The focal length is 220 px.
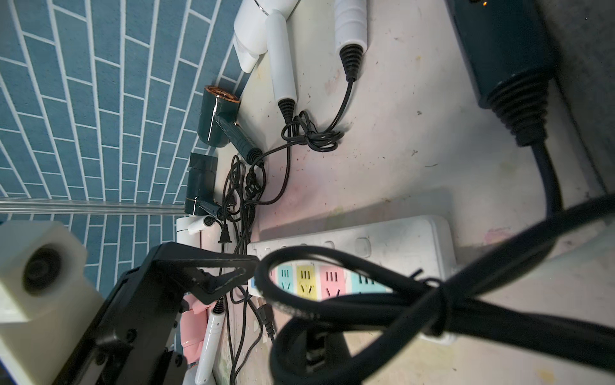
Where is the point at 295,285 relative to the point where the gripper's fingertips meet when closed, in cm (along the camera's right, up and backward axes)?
(-1.8, -4.4, -15.9)

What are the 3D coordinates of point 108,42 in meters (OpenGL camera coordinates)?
(-0.354, 0.256, -0.379)

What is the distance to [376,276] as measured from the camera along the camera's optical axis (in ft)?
0.27

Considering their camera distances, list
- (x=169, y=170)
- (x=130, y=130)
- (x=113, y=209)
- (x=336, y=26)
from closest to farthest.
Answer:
(x=336, y=26)
(x=130, y=130)
(x=169, y=170)
(x=113, y=209)

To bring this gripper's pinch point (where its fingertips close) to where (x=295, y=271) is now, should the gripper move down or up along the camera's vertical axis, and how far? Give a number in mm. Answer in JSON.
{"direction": "down", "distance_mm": 30}

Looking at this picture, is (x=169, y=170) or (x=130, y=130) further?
(x=169, y=170)

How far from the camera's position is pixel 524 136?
0.12 metres

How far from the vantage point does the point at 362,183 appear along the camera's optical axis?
227 mm

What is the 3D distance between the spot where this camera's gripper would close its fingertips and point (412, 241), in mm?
95

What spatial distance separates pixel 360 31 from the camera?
0.708 feet

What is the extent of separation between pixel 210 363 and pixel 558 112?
66.5cm

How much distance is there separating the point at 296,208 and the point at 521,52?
255 millimetres

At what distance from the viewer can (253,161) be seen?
38.7 cm

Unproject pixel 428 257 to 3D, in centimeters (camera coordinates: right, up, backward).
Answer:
(7.9, -3.6, -14.4)

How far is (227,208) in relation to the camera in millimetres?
439

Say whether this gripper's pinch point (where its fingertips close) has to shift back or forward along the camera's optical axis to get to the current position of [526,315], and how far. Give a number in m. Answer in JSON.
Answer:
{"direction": "back", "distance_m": 0.031}

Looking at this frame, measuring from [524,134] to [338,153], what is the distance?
16.3cm

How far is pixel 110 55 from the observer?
0.40 m

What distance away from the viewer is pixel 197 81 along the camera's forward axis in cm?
48.2

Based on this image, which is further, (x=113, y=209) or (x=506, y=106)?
(x=113, y=209)

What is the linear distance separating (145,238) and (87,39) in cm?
62.5

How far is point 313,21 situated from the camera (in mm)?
306

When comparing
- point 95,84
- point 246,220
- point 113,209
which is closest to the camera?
point 246,220

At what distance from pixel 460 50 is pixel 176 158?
0.73 m

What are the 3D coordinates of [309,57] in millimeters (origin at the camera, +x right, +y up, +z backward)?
(0, 188, -309)

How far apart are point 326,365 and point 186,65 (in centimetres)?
55.2

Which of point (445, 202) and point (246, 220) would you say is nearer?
point (445, 202)
